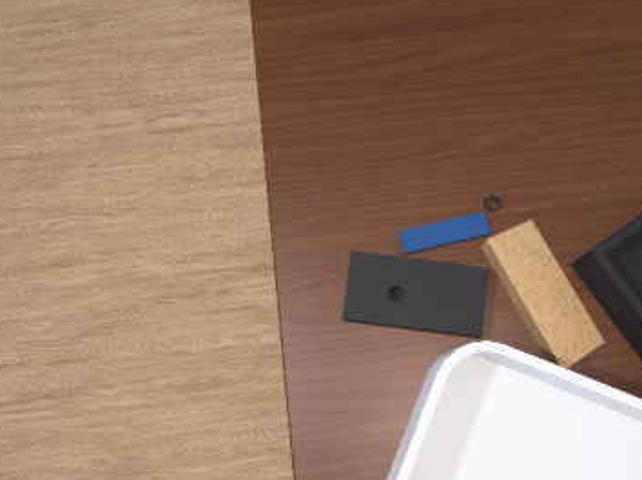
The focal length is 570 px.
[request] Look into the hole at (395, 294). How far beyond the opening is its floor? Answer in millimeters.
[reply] 14
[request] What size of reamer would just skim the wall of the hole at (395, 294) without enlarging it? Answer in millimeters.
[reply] 13
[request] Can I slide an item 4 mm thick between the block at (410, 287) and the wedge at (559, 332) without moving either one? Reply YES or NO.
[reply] YES
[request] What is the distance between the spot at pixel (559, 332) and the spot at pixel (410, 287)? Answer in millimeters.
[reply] 124
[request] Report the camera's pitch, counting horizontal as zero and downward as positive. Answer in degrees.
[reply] 75
